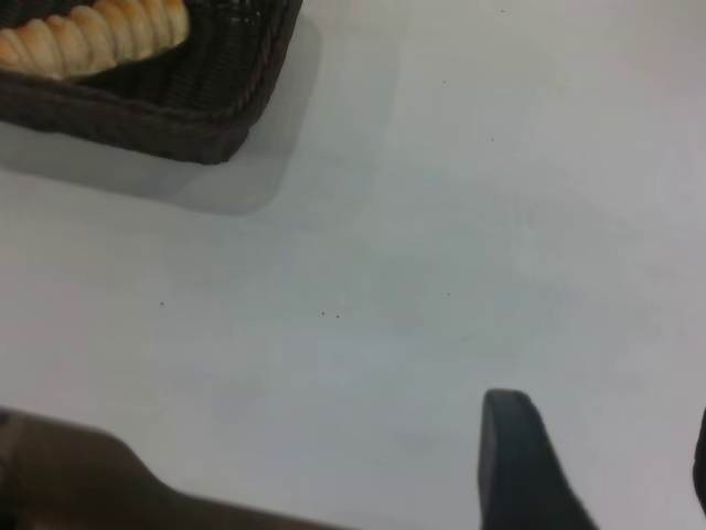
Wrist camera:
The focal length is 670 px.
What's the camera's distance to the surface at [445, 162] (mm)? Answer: The depth is 506 mm.
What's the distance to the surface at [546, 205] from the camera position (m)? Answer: Close to 0.494 m.
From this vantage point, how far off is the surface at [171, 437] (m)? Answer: Somewhere near 0.409 m.
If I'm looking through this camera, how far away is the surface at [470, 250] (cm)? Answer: The camera is 47.5 cm from the surface at [470, 250].
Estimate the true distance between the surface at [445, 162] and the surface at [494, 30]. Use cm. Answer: ~14.3 cm
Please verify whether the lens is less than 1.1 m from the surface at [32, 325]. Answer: Yep
